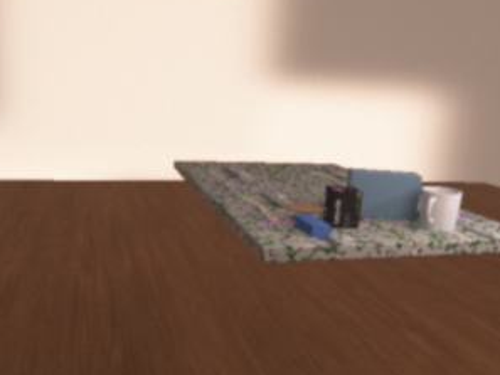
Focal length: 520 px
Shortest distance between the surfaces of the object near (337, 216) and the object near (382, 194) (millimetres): 46
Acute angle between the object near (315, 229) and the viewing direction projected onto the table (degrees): 20
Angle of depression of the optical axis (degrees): 11
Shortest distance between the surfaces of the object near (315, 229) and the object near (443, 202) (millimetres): 243
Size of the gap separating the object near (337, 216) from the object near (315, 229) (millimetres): 35
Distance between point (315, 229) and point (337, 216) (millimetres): 102
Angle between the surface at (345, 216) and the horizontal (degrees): 90
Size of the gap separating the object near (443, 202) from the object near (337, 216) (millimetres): 149
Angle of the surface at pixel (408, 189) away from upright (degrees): 0
